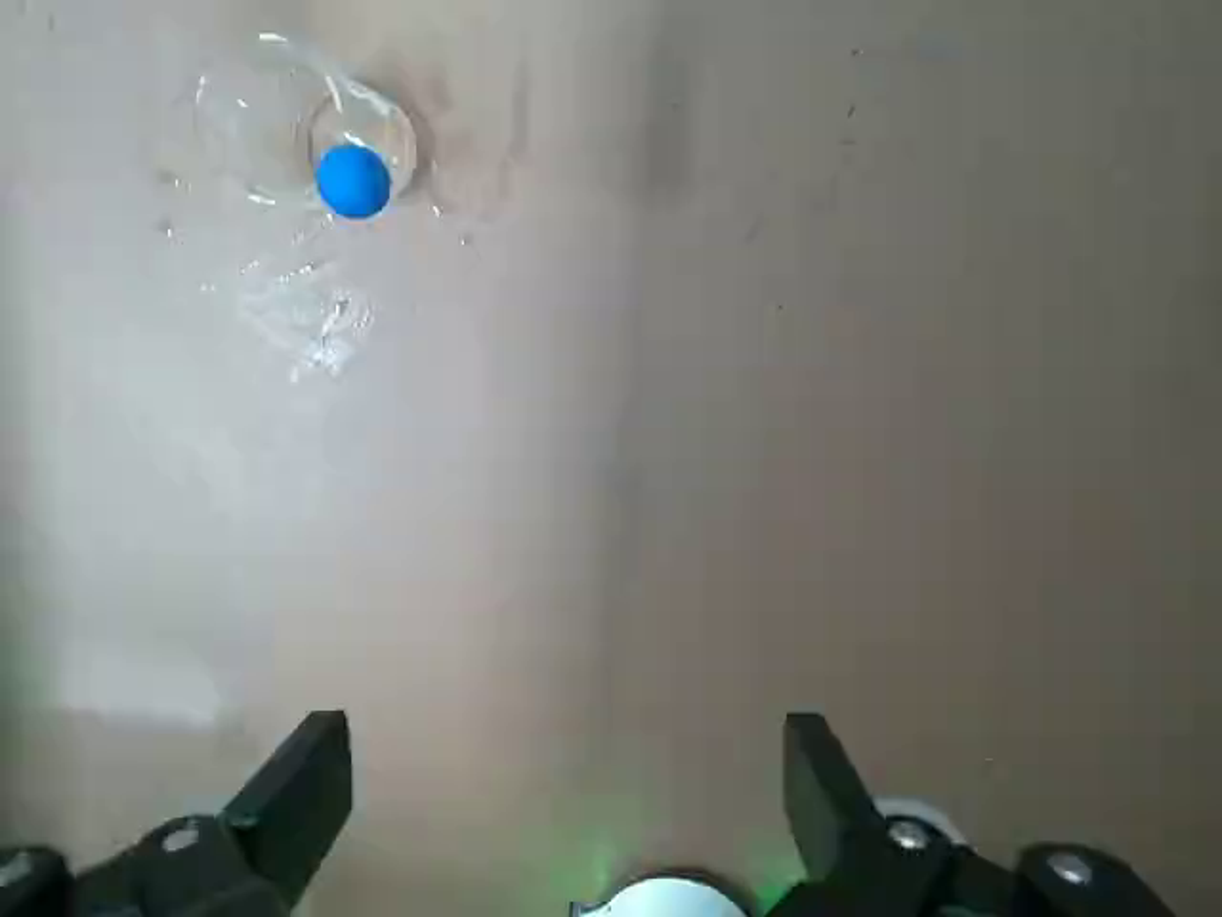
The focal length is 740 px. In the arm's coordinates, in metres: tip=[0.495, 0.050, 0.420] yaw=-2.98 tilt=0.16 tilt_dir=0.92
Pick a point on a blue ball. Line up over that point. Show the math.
Blue ball: pixel (354, 182)
Where the gripper would land: (670, 409)
Gap right in the picture ≈ -0.141 m
Gap up in the picture ≈ 0.138 m
Picture right, in the arm's axes = (cos(yaw), sin(yaw)) = (cos(-2.98), sin(-2.98)) = (-0.987, -0.161)
Picture up, in the arm's axes = (-sin(yaw), cos(yaw)) = (0.161, -0.987)
Move = gap right × picture right + gap up × picture up = -0.141 × (-0.987, -0.161) + 0.138 × (0.161, -0.987) = (0.161, -0.114) m
Target = tip + move = (0.495, 0.050) + (0.161, -0.114) = (0.656, -0.064) m
Length of the move = √(0.161² + (-0.114)²) = 0.197 m
Lined up to begin with (within 0.02 m)? 0.197 ≥ 0.02, so no
